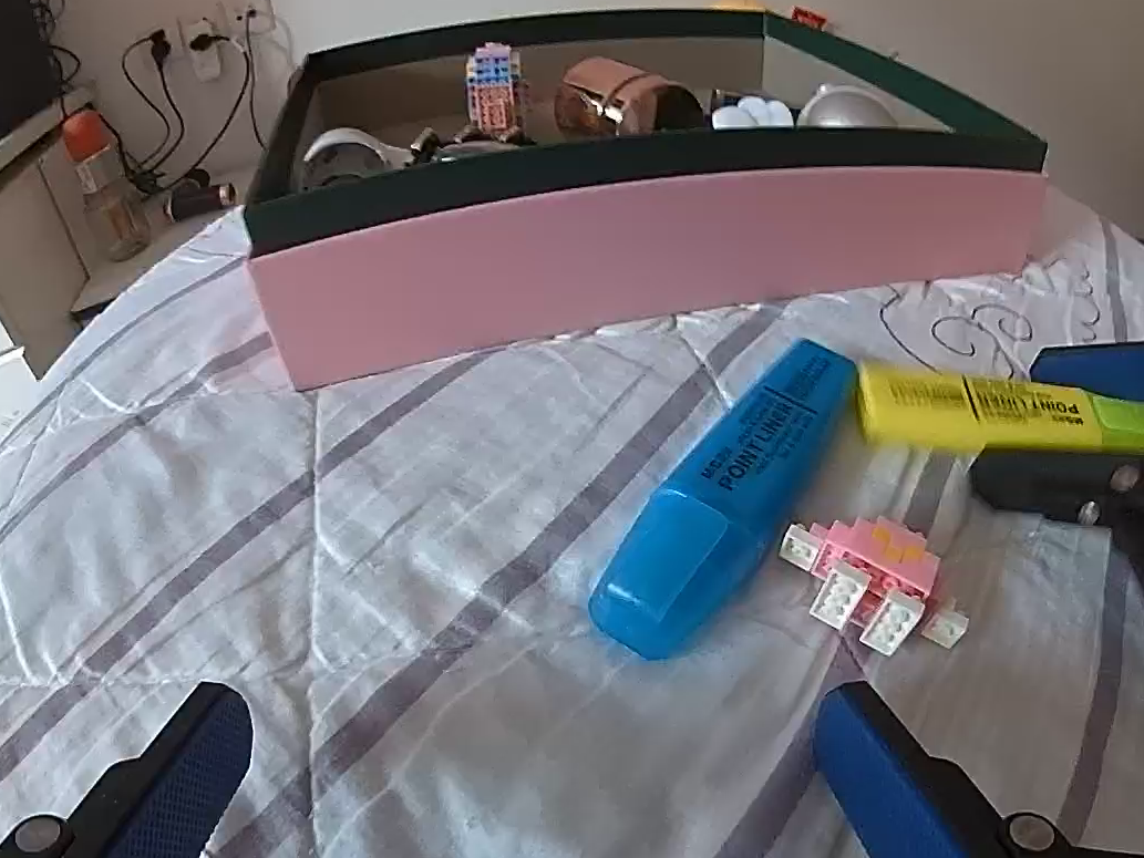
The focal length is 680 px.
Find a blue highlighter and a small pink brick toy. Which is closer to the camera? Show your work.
Blue highlighter: at (722, 483), depth ≈ 13.5 cm
Small pink brick toy: at (866, 577), depth ≈ 11.3 cm
Depths: 11.3 < 13.5
Answer: small pink brick toy
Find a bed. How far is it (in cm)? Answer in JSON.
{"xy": [434, 649], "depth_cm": 12.9}
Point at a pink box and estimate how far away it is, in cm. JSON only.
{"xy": [634, 261], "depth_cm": 18.5}
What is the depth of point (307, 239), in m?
0.161
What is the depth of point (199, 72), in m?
0.939
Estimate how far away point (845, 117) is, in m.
0.182
